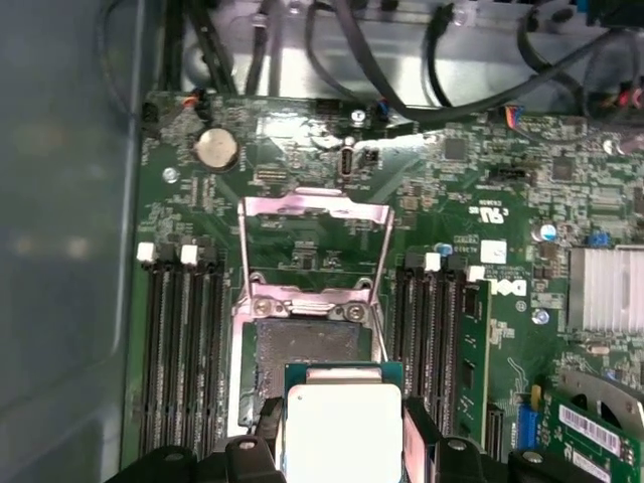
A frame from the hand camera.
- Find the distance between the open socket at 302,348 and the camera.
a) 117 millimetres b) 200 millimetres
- b
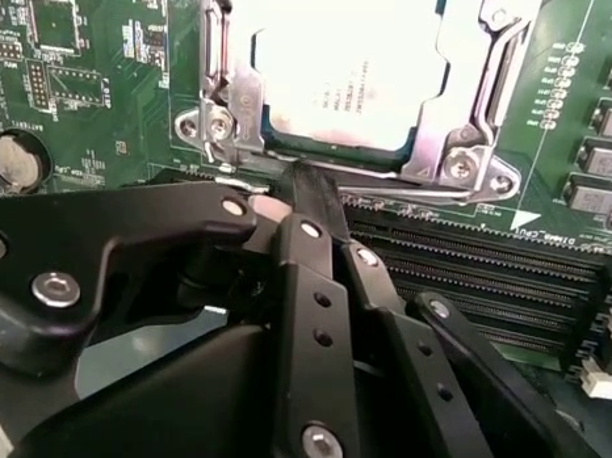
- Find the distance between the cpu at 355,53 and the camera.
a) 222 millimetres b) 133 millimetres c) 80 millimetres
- b
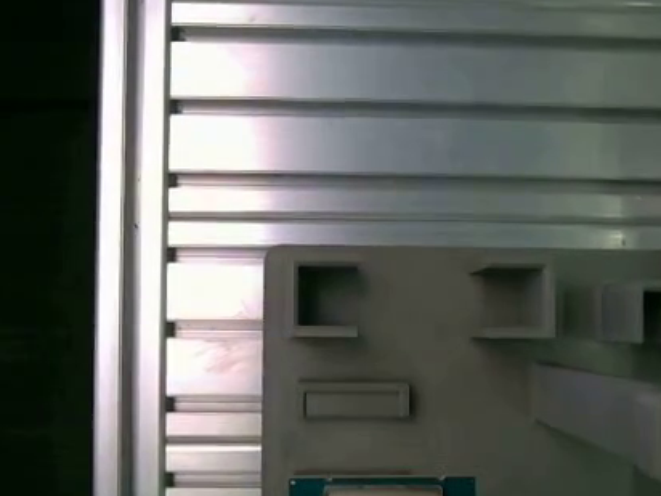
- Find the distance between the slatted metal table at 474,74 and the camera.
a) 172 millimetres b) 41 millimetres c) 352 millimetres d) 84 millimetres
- c
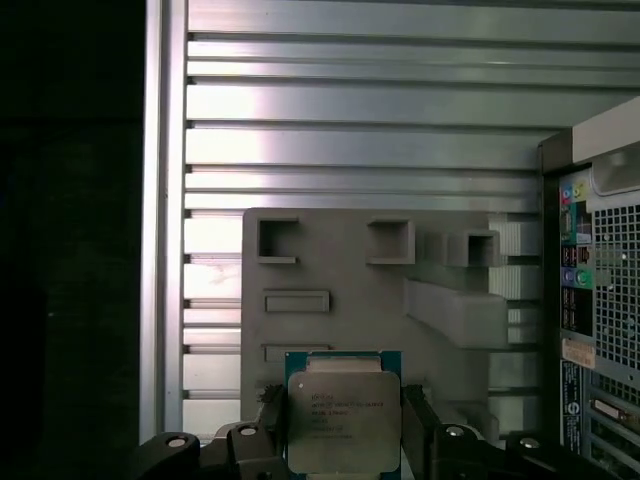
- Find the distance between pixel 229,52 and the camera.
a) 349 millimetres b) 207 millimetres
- a
